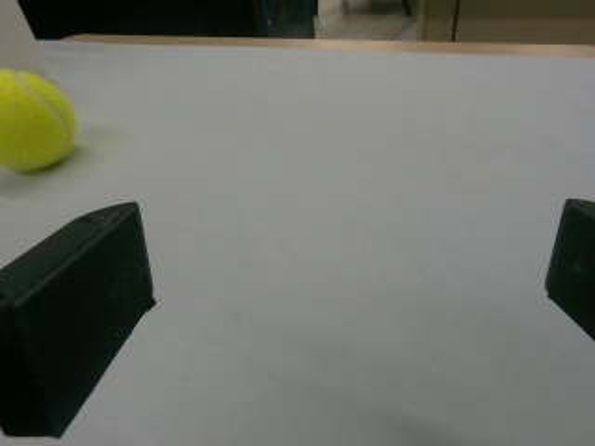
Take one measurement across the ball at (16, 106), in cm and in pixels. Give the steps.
Physical span ≈ 6.4 cm
Edge pixels: (16, 71), (16, 170)
Span in the image = 170 - 71 = 99 px
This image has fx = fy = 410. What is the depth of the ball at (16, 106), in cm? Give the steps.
Depth = focal length * physical span / span in the image = 410 * 6.4 / 99 = 26.5 cm
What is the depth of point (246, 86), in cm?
37.3
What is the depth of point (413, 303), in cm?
16.4
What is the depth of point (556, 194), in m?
0.21
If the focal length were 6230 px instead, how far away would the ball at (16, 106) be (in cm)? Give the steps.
Depth = focal length * physical span / span in the image = 6230 * 6.4 / 99 = 402.7 cm
